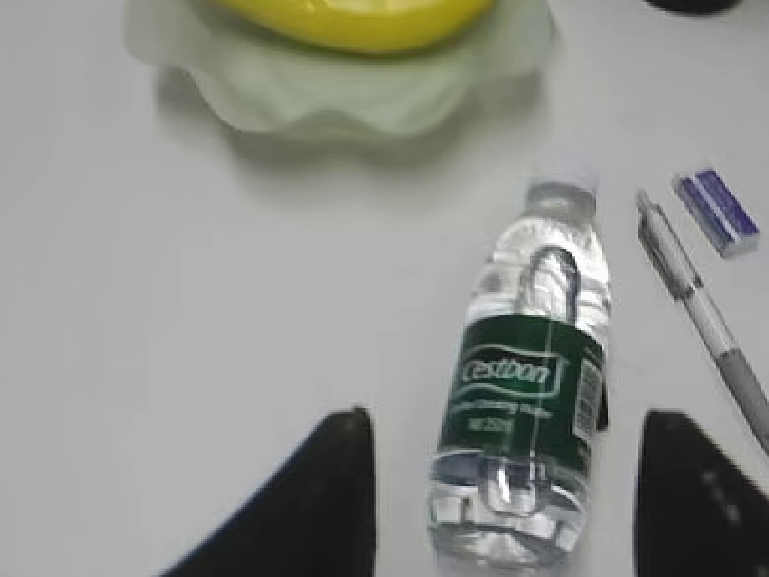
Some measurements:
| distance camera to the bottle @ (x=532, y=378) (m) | 0.35 |
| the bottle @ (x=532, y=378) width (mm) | 58 |
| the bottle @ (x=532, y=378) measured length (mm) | 164 |
